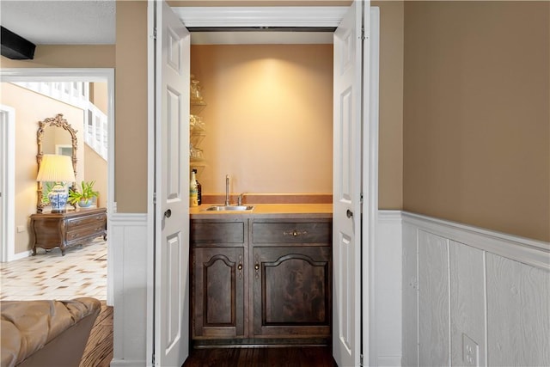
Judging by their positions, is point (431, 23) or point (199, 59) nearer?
point (431, 23)

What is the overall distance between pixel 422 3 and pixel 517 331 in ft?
5.13

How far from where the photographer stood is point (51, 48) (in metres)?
3.20

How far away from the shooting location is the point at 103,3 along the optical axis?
2.46 metres

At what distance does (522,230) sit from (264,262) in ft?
5.02

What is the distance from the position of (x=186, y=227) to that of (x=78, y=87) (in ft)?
18.0

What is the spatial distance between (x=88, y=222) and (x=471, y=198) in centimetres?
570

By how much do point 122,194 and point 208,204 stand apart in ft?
3.23

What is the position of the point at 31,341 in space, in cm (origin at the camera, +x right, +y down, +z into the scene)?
(-48, 31, 65)

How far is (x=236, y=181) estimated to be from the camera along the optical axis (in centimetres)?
298

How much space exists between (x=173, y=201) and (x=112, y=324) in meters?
1.56

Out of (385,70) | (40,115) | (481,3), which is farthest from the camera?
(40,115)

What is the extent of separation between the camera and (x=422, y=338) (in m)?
1.70

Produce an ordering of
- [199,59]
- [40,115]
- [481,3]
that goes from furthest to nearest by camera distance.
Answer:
1. [40,115]
2. [199,59]
3. [481,3]

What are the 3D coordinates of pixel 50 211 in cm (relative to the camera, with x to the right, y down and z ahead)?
(-347, 44, 508)

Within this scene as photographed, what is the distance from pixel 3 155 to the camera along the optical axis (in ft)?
14.9

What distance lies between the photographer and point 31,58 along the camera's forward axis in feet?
10.5

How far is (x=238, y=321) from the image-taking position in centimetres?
223

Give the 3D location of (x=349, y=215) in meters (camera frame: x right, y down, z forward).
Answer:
(0.40, 0.17, 1.79)

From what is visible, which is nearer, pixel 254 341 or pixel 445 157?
pixel 445 157

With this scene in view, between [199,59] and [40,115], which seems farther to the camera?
[40,115]

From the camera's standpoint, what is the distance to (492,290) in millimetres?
1149

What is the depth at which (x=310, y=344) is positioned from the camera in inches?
90.7
